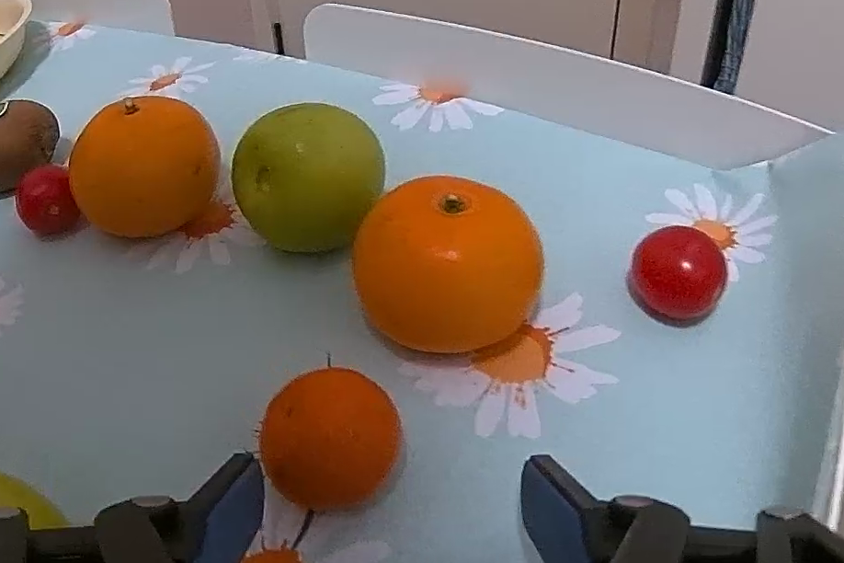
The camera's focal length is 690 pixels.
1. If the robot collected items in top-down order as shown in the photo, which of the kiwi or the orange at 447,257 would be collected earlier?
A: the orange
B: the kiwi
B: the kiwi
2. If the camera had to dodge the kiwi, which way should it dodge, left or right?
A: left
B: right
B: right
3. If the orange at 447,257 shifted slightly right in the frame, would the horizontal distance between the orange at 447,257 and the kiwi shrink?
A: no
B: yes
A: no
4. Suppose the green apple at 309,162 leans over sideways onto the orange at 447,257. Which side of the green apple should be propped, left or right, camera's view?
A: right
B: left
A: right
